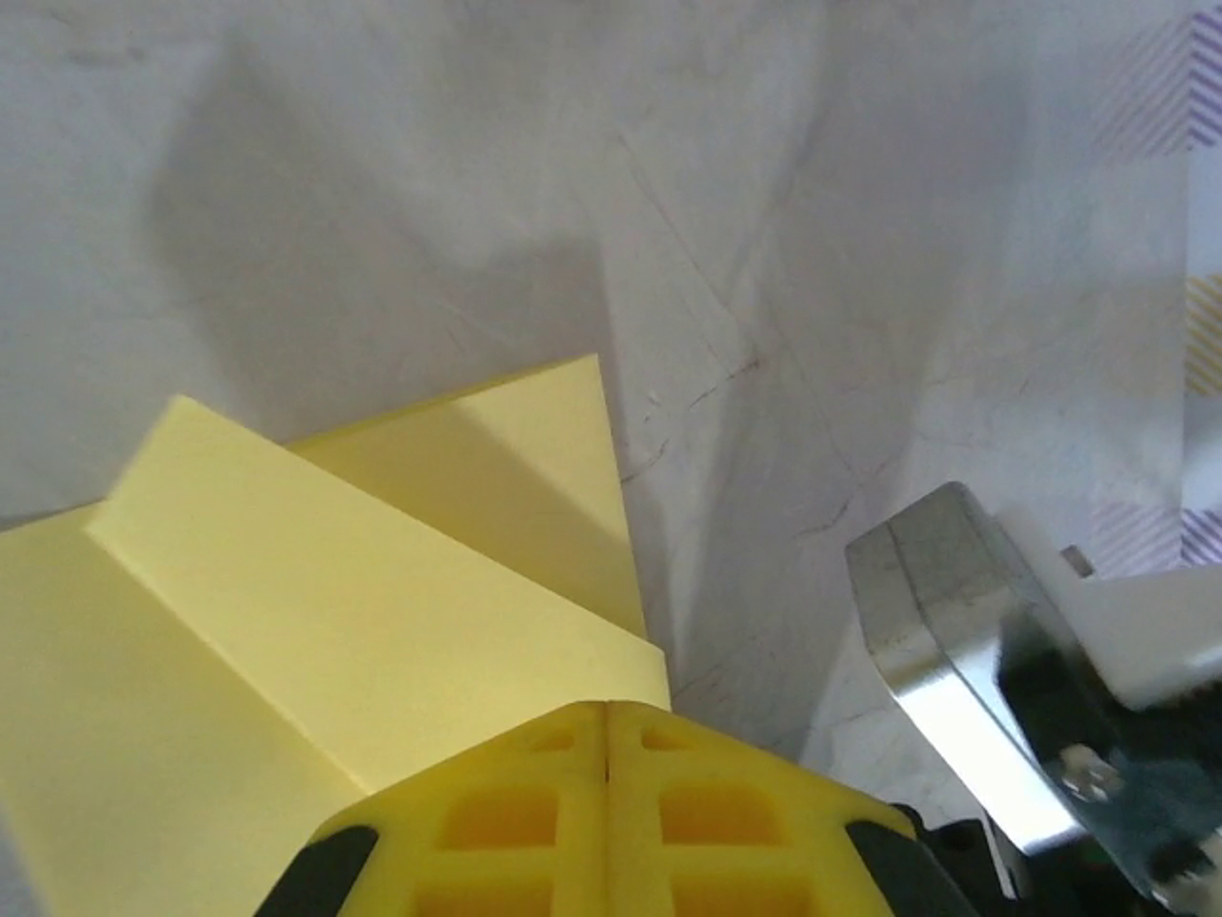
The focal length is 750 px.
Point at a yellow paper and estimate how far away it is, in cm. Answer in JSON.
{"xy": [396, 644], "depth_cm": 9.9}
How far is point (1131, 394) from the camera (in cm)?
40.6
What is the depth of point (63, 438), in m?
0.08
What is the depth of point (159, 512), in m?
0.08
